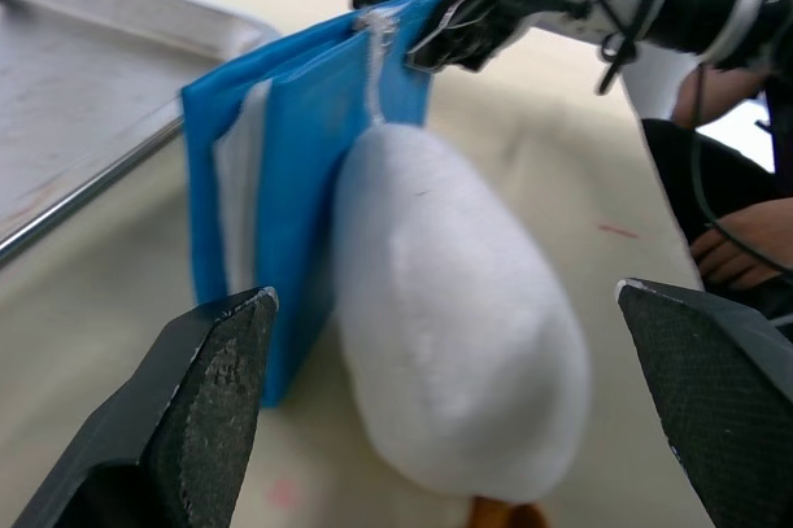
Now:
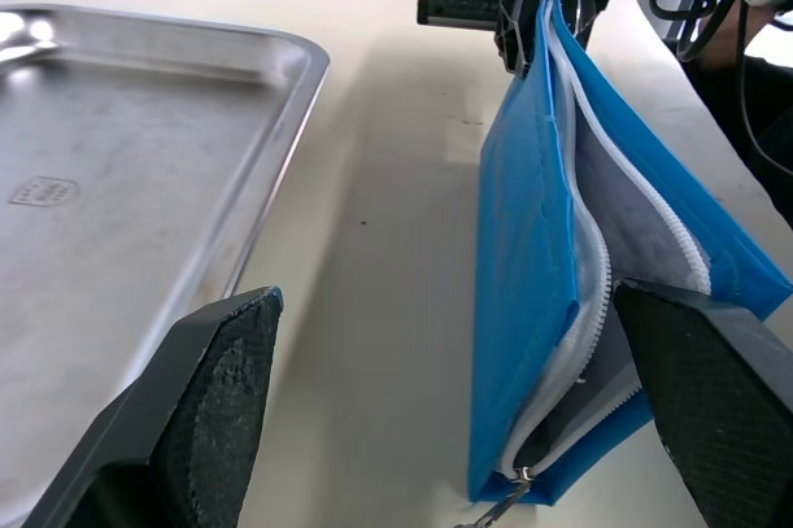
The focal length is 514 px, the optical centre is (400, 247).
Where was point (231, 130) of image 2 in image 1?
[168, 89]
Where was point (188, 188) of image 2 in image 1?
[100, 126]
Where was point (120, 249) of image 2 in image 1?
[2, 161]
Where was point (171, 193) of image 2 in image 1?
[81, 127]
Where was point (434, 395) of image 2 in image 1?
hidden
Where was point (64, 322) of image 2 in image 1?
out of view
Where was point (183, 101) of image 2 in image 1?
[133, 58]
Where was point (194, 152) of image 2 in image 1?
[121, 99]
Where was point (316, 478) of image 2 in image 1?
[98, 390]
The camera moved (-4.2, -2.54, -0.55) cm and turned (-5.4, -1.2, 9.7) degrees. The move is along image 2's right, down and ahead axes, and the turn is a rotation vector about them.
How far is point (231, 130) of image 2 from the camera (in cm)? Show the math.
Match in image 1: (168, 89)
Lens distortion: small
Without the rotation = (168, 89) rotated by (5.4, 1.2, -9.7) degrees = (146, 78)
Disparity in x = 146 - 231 = -85 px
Pixels from centre = 146 - 400 = -254 px
Depth = (focal length * move right - pixels from centre * move ahead) / disparity = (514 * (-4.2) - (-254) * (-0.55)) / (-85) = (-2158.8 - 139.7) / (-85) = -2298.5 / (-85) = 27.0 cm
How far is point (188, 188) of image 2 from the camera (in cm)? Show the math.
Match in image 1: (100, 126)
Lens distortion: small
Without the rotation = (100, 126) rotated by (5.4, 1.2, -9.7) degrees = (88, 128)
Disparity in x = 88 - 188 = -100 px
Pixels from centre = 88 - 400 = -312 px
Depth = (focal length * move right - pixels from centre * move ahead) / disparity = (514 * (-4.2) - (-312) * (-0.55)) / (-100) = (-2158.8 - 171.6) / (-100) = -2330.4 / (-100) = 23.3 cm
